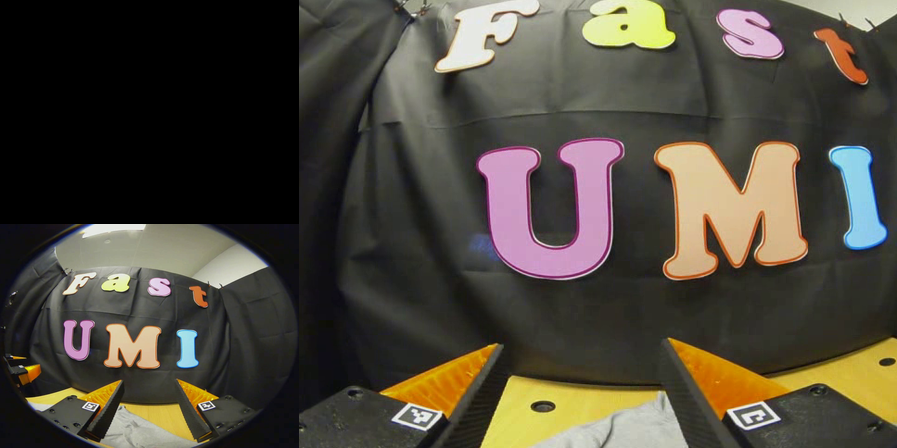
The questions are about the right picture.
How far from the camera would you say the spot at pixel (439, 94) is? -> The depth is 59.9 centimetres.
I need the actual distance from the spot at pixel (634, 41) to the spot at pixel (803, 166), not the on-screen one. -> approx 50.5 centimetres
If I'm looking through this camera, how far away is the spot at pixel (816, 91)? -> Roughly 52.9 centimetres.
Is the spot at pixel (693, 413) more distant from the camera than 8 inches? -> no
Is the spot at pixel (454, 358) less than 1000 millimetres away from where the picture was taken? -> yes
